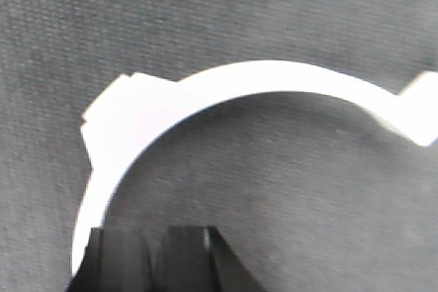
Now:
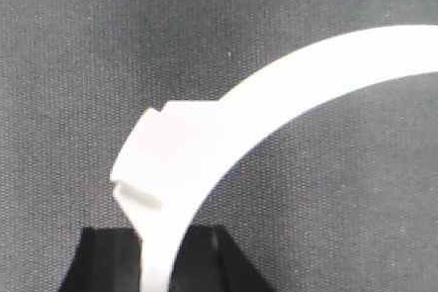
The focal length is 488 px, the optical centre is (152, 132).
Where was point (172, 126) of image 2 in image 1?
moved
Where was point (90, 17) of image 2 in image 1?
out of view
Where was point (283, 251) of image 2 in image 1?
[248, 235]
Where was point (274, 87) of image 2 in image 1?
moved
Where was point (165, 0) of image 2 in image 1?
out of view
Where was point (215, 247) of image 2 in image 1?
on the gripper
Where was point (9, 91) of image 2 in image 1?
out of view
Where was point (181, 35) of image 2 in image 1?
out of view
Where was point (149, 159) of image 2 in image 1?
moved
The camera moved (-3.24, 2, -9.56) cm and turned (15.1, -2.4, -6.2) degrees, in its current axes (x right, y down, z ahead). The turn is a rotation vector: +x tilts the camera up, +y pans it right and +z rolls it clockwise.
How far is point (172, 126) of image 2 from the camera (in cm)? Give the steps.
Match in image 1: it moved, so can't triangulate
Depth by eye ≈ 10.1 cm
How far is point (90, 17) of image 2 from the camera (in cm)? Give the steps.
Match in image 1: out of view, so can't triangulate
Depth by eye ≈ 25.4 cm
